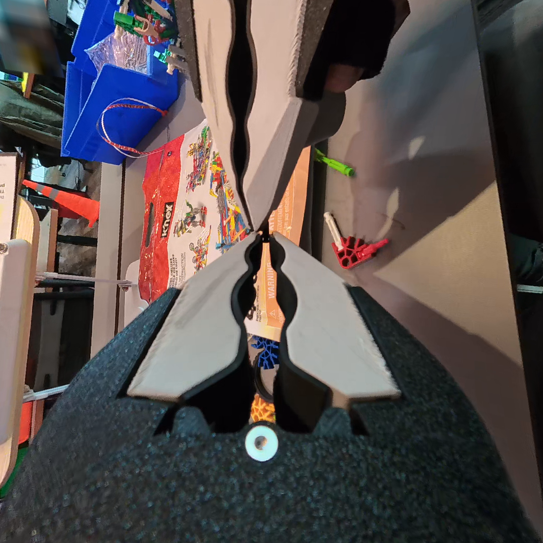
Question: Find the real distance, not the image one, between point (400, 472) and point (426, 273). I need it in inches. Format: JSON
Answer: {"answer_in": 5.7}

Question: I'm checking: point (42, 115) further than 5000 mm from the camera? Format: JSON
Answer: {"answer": false}

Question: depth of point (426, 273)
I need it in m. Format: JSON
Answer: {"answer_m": 0.171}

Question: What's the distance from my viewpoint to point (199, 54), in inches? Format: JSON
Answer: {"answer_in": 4.8}

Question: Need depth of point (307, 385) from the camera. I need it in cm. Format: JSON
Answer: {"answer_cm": 6.9}

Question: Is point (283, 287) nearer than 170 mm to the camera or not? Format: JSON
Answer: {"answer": true}

